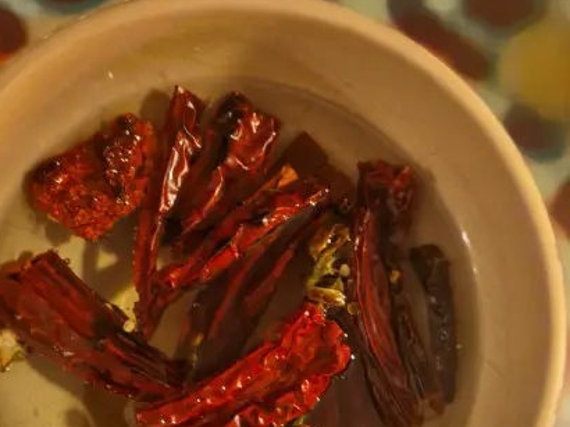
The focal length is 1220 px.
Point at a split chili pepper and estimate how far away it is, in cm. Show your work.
Position in the image: (395, 231)
Opposite edges: (378, 162), (437, 412)
Apparent size = sqrt((437 - 378)**2 + (412 - 162)**2) = 257 px
Real size ~ 5.8 cm
Distance from the camera = focal length * real size / apparent size = 1220 * 5.8 / 257 = 27.5 cm
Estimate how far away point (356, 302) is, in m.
0.27
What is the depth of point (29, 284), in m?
0.27
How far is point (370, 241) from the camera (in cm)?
27.3
